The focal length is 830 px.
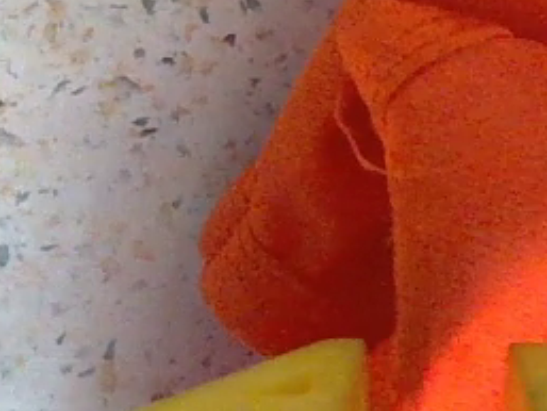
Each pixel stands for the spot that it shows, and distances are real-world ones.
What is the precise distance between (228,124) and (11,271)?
41 mm

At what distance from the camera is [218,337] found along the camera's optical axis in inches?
6.27

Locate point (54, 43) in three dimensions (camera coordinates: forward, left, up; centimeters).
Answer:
(13.1, 3.3, 2.5)

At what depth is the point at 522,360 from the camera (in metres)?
0.083

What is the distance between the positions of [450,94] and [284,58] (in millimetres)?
33

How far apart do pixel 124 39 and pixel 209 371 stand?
63mm

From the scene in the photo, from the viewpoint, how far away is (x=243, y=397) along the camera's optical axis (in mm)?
81

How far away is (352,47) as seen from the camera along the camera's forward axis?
0.431 ft

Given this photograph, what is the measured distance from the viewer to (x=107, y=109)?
13.7cm

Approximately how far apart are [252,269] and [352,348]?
5.2 centimetres

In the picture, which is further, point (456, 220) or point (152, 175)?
point (152, 175)

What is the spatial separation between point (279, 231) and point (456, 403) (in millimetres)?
42

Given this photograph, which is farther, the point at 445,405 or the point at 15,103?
the point at 15,103

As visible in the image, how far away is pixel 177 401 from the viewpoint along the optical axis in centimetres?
8.1

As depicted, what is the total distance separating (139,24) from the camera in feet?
0.440

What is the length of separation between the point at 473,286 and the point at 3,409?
83mm

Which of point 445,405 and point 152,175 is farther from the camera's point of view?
point 152,175

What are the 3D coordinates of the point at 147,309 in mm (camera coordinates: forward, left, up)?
(152, 21, -17)

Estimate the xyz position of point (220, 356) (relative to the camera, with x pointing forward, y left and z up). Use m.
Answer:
(0.161, 0.009, -0.027)

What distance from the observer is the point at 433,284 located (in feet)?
0.360

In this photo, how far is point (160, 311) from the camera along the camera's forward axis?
6.03 inches
